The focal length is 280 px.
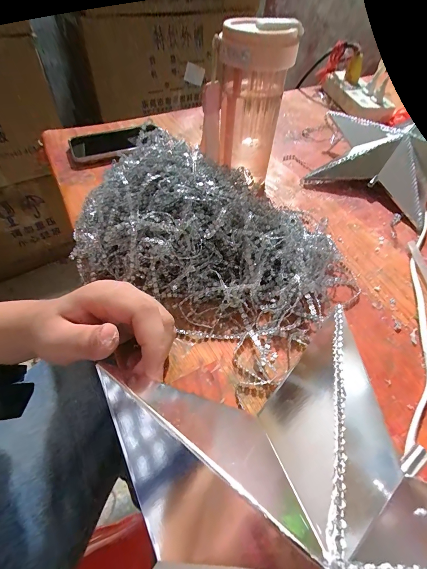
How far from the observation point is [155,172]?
0.266 meters

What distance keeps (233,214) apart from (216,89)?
152mm

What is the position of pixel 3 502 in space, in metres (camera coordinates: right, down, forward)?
(-0.215, 0.222, 0.284)

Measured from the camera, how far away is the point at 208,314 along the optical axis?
26.1 cm

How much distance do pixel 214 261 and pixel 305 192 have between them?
210 mm

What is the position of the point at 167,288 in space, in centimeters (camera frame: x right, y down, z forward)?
(-4.5, 0.4, 27.1)

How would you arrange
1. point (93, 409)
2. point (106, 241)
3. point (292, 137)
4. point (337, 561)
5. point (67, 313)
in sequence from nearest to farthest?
point (337, 561) → point (67, 313) → point (106, 241) → point (93, 409) → point (292, 137)

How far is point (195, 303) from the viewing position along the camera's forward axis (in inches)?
10.59

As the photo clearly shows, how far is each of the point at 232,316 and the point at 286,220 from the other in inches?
4.41

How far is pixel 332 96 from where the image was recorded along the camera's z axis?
619 mm

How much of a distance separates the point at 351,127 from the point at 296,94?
276 millimetres

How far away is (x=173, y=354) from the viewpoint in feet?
0.781

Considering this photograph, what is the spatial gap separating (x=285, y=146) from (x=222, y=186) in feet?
0.935

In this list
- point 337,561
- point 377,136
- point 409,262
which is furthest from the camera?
point 377,136

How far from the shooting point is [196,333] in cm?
25.0

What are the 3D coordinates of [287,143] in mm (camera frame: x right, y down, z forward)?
(130, -249, 491)

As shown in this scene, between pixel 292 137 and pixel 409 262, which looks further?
pixel 292 137

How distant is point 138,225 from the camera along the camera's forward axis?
255 mm

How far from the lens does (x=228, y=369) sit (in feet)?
0.762

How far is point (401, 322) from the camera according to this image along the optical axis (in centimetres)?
26.1

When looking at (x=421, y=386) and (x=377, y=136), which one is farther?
(x=377, y=136)

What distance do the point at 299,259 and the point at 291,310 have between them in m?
0.050

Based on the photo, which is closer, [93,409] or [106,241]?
[106,241]
